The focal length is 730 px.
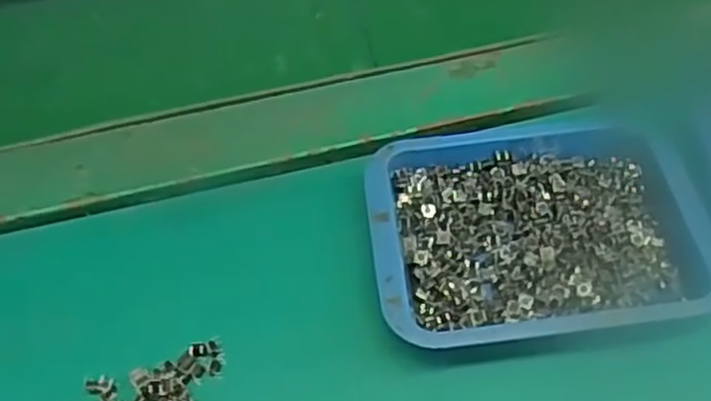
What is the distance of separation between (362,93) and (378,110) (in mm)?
16

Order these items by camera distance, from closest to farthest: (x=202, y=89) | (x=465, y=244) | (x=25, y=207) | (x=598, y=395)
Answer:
(x=598, y=395), (x=465, y=244), (x=25, y=207), (x=202, y=89)

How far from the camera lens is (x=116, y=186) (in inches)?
15.68

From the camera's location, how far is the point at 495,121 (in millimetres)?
410

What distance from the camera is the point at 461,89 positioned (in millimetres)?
423

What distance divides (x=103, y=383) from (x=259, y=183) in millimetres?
131

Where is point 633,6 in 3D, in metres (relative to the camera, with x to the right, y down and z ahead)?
(0.192, -0.134, 0.499)

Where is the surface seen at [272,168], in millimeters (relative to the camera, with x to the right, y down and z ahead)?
(-45, -18, 403)

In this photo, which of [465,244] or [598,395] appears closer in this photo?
[598,395]

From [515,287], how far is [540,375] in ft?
0.134

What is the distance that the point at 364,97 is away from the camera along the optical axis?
41.9cm

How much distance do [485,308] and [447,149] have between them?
0.299 feet

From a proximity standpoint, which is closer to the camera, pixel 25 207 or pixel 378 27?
pixel 25 207

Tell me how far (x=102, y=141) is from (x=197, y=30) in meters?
0.115

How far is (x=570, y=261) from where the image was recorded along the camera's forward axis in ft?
1.128

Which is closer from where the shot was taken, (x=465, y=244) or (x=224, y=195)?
(x=465, y=244)

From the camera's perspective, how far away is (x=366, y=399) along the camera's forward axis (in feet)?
1.053

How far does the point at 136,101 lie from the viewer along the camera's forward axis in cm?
45.3

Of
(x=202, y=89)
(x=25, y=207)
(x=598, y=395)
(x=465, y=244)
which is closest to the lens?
(x=598, y=395)

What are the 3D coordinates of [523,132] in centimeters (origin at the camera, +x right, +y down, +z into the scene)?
(9.0, -3.7, 39.1)

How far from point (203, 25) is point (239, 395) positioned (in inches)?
10.33

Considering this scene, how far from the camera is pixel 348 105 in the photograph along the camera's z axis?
0.418m

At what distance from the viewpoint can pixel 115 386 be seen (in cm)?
32.9
